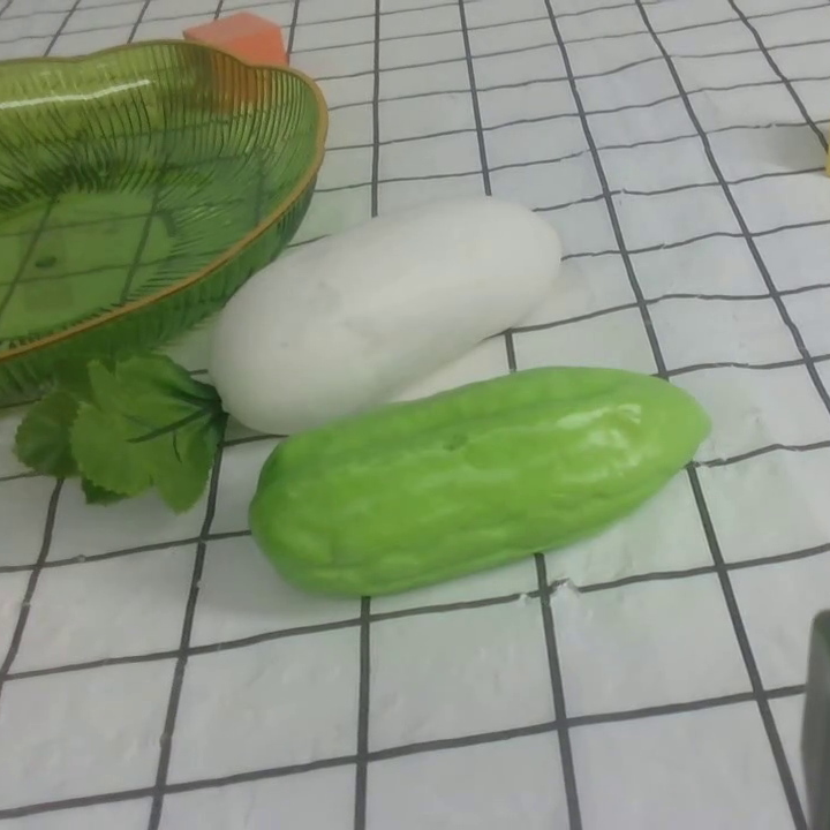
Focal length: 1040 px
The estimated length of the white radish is 4.9 inches.
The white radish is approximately 2.1 inches in width.
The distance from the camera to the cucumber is 10.3 inches.
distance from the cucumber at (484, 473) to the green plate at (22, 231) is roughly 11.7 inches
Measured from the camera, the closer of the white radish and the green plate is the white radish.
